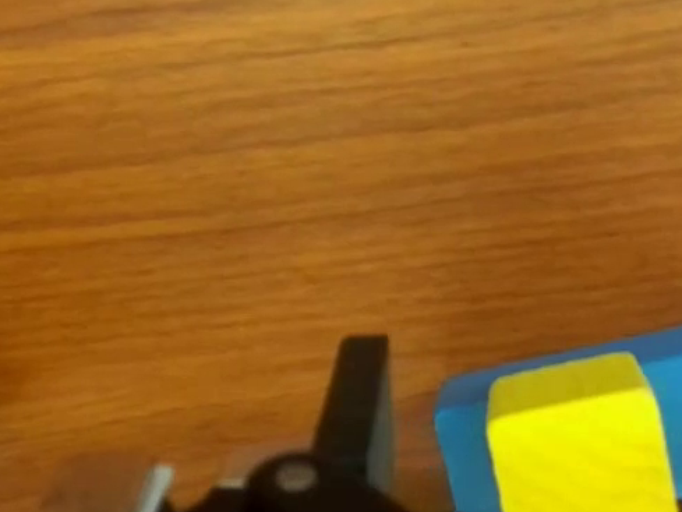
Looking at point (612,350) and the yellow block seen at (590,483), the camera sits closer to the yellow block seen at (590,483).
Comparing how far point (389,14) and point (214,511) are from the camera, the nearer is point (214,511).
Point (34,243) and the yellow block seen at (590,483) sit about fourteen centimetres from each other.
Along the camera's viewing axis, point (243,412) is twenty-four centimetres out.
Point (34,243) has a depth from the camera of twenty-four centimetres.
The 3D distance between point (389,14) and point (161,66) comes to five centimetres.
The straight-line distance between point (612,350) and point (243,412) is nine centimetres.
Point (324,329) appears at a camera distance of twenty-three centimetres.
